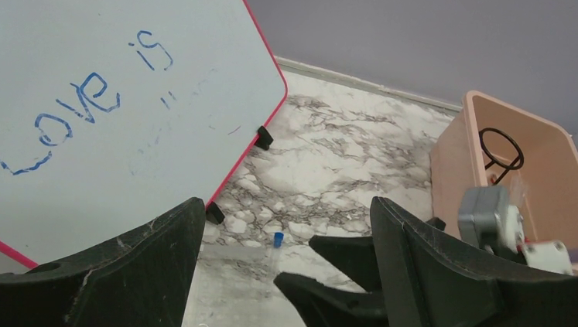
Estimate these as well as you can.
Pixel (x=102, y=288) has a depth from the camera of 7.3 cm.
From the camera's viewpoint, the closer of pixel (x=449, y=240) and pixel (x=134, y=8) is pixel (x=449, y=240).
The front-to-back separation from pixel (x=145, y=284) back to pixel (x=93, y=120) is 23.7 cm.
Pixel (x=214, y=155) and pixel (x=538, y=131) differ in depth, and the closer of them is pixel (x=214, y=155).
